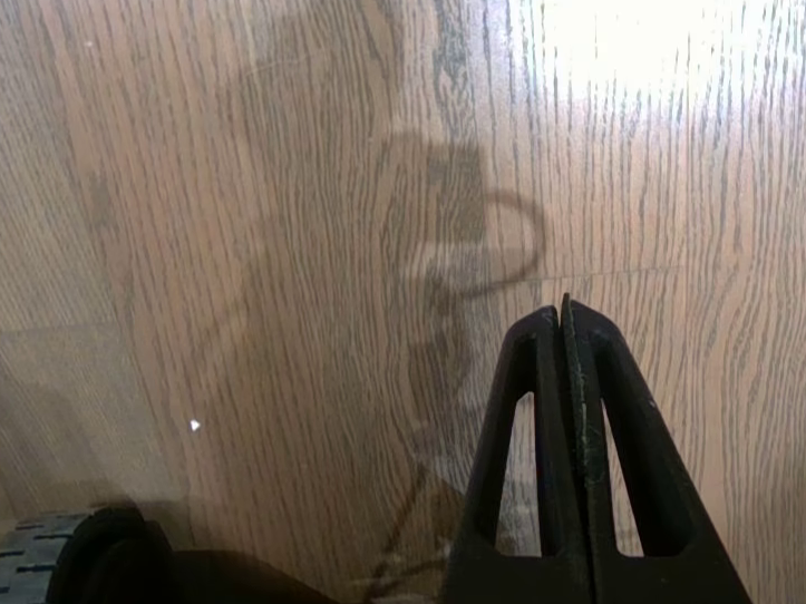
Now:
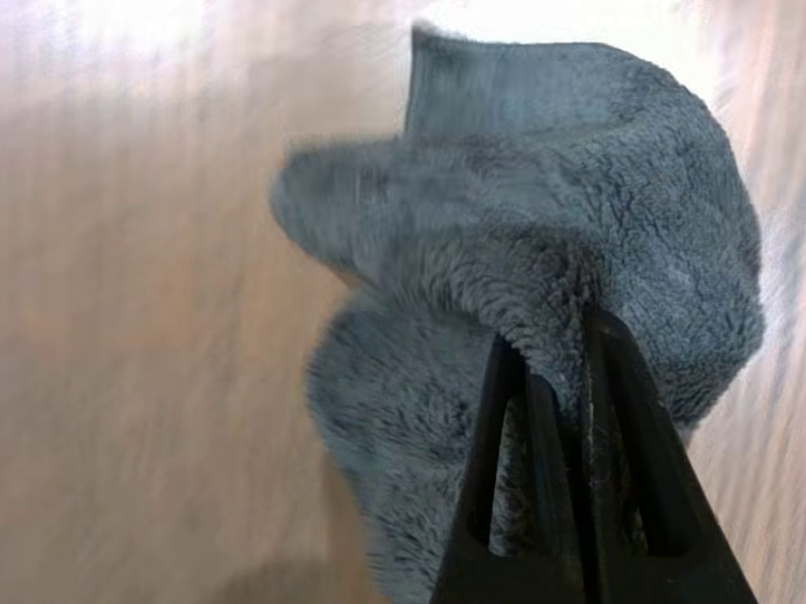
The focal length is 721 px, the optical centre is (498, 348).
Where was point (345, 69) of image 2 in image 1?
out of view
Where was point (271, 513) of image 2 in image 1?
out of view
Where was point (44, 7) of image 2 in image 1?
out of view
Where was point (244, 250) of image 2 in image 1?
out of view
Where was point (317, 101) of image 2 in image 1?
out of view
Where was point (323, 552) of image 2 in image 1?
out of view
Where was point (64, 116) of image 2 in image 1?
out of view
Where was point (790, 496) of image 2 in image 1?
out of view
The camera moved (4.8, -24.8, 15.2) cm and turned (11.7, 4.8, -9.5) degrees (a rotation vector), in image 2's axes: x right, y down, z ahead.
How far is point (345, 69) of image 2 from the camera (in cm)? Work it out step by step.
Same point in image 1: out of view, so can't triangulate
Estimated depth ≈ 24.0 cm
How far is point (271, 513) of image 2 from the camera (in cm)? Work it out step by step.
Same point in image 1: out of view, so can't triangulate
Estimated depth ≈ 26.6 cm
